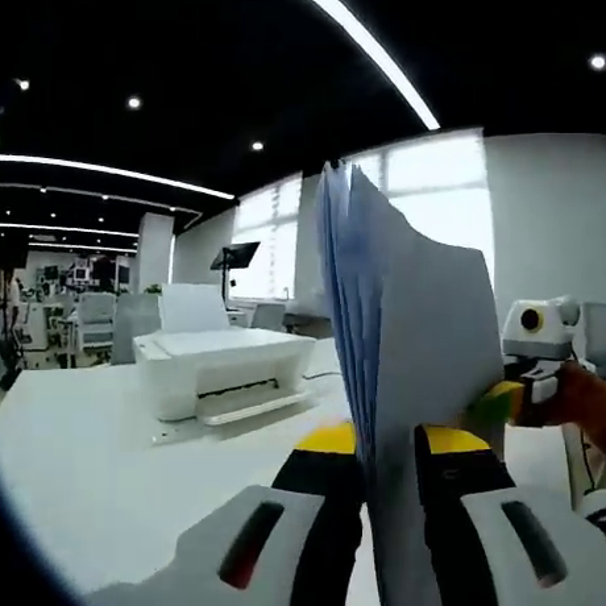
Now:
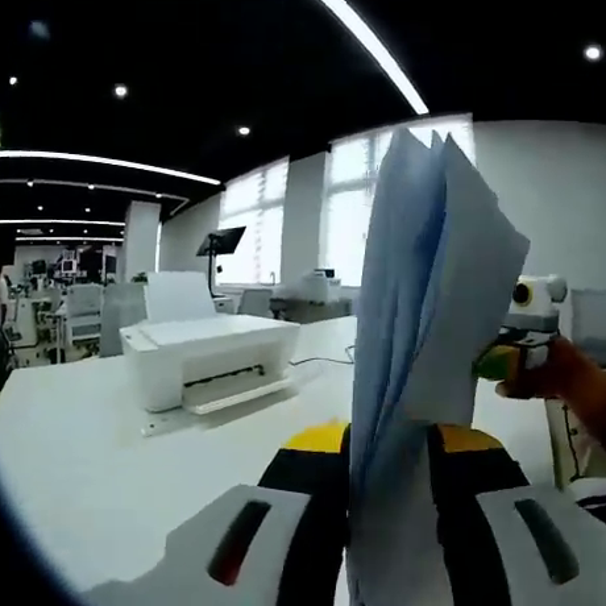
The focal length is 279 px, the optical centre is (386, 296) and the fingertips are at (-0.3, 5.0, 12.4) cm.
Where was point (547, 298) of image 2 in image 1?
[559, 322]
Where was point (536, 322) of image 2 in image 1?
[548, 349]
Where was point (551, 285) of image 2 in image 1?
[562, 307]
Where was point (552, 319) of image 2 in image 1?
[565, 345]
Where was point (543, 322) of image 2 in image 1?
[555, 348]
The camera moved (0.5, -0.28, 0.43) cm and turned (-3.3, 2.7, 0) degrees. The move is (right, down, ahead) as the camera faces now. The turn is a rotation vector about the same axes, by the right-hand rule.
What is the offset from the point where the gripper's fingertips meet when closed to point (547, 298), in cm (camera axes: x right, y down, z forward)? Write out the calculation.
In image 1: (559, 322)
Lens distortion: too large to triangulate
Depth ≈ 27.9 cm
Right of the camera ≈ 18.2 cm
Down from the camera ≈ 0.3 cm
From the fingertips = (right, down, depth) - fingertips = (18.2, 0.3, 27.9) - (-0.3, 5.0, 12.4) = (18.5, -4.7, 15.5) cm
Between the fingers? no
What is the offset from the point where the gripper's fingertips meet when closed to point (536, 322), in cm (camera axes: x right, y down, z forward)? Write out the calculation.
In image 1: (548, 349)
Lens distortion: too large to triangulate
Depth ≈ 28.0 cm
Right of the camera ≈ 16.8 cm
Down from the camera ≈ 2.9 cm
From the fingertips = (right, down, depth) - fingertips = (16.8, 2.9, 28.0) - (-0.3, 5.0, 12.4) = (17.1, -2.1, 15.6) cm
Between the fingers? no
